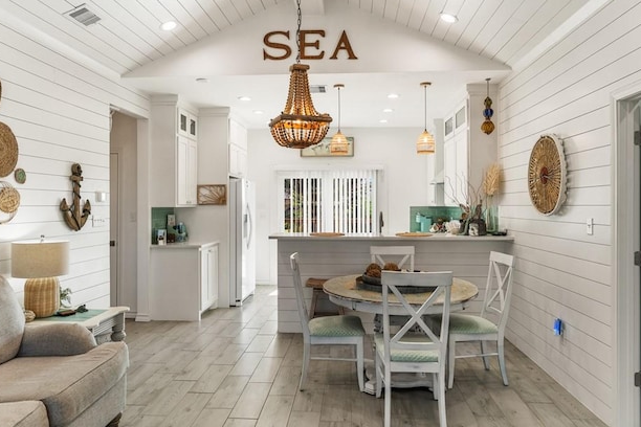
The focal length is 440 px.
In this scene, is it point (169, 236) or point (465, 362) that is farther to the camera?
point (169, 236)

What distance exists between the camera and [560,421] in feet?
9.24

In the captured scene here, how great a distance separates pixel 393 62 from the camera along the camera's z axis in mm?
4441

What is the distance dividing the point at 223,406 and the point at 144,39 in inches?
130

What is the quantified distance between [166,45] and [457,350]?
4.11 m

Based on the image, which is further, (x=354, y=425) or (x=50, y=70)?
(x=50, y=70)

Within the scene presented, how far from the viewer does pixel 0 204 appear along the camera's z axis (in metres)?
3.03

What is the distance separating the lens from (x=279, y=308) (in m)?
4.85

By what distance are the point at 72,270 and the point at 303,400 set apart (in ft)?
7.88

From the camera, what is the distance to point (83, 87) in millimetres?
4097

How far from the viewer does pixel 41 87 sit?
3512 mm

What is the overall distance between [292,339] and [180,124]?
2.95 metres

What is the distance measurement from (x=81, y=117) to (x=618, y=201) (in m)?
4.30

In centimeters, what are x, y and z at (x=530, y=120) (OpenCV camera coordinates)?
(188, -83, 398)

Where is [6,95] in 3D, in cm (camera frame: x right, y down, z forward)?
(-222, -83, 314)

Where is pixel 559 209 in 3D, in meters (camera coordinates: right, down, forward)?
(1.82, -0.03, 3.39)

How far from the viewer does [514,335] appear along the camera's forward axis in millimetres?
4375

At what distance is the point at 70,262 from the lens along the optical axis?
3942 mm

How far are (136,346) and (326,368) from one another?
1.91 meters

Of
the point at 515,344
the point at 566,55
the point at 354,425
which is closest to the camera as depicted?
the point at 354,425

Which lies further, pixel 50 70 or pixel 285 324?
pixel 285 324

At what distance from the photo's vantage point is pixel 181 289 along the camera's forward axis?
5344 millimetres

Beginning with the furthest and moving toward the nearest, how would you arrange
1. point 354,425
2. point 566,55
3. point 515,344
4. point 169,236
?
point 169,236
point 515,344
point 566,55
point 354,425
